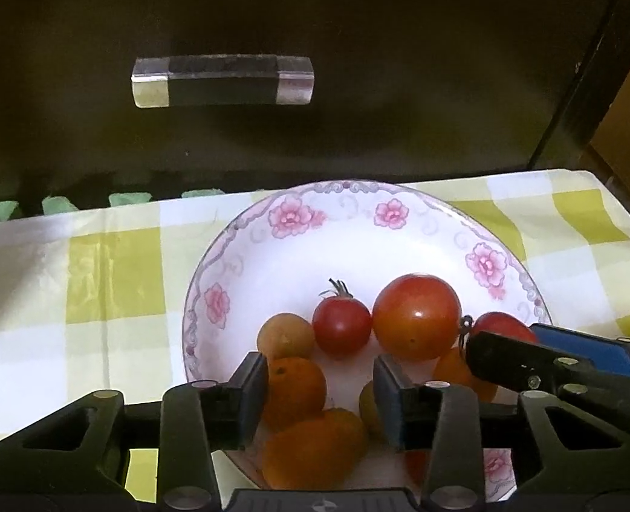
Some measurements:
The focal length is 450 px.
(1) What's the depth of the checked cloth seen at x=41, y=287 in this frame?
Solution: 219 mm
(2) The floral plate seen at x=497, y=269 vs the orange fruit seen at x=295, y=393: is the first one farther from the camera?
Solution: yes
(3) Range to pixel x=264, y=350?
Solution: 199 mm
(4) how much further back is pixel x=282, y=335 compared to pixel x=94, y=407
Solution: 111 mm
